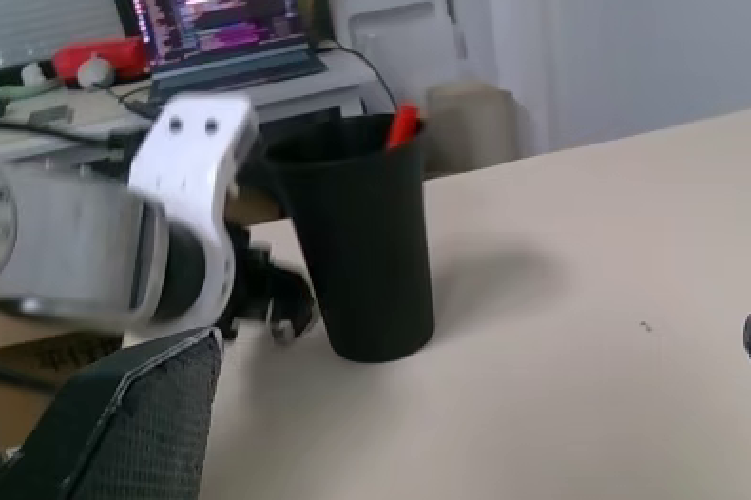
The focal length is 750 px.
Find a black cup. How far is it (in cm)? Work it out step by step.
Location: (385, 259)
Endpoints: (300, 244), (425, 236)
Size in the image = √((425 - 300)² + (244 - 236)²) = 125 px
Actual size ≈ 6.3 cm
Distance = focal length · actual size / size in the image = 750 · 6.3 / 125 = 37.8 cm
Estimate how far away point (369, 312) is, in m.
0.387
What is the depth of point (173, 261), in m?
0.306
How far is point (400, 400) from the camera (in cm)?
36.8
